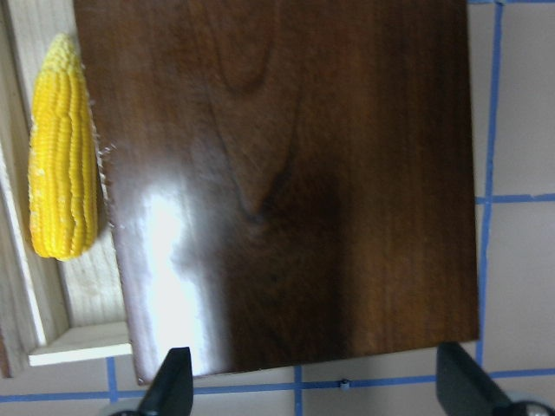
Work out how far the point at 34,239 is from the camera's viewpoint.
About 35.3 cm from the camera.

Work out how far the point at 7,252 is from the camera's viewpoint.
About 34.4 cm from the camera.

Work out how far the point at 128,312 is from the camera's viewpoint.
About 29.1 cm from the camera.

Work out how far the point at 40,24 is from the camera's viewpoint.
About 39.4 cm from the camera.

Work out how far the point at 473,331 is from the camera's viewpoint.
About 30.7 cm from the camera.

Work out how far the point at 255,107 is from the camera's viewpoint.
About 27.6 cm from the camera.

